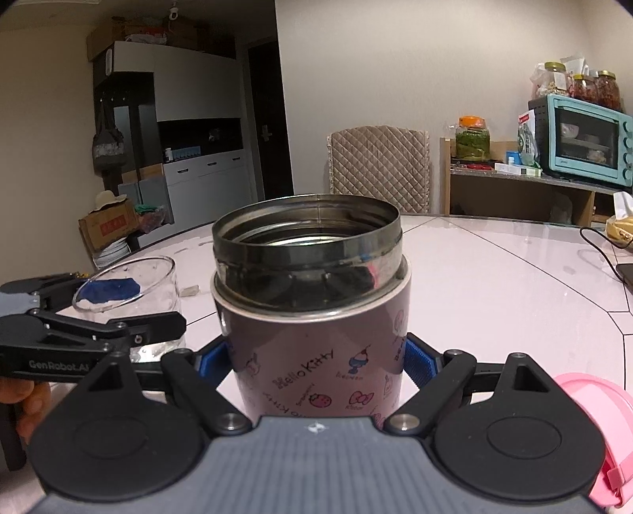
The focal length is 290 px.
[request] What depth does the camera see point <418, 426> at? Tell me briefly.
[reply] Estimated at 2.1 inches.
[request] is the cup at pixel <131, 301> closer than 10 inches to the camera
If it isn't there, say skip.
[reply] yes
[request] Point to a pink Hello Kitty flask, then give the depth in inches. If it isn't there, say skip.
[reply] <313, 336>, 3.0 inches
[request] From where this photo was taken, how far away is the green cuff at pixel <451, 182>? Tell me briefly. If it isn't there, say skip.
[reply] skip
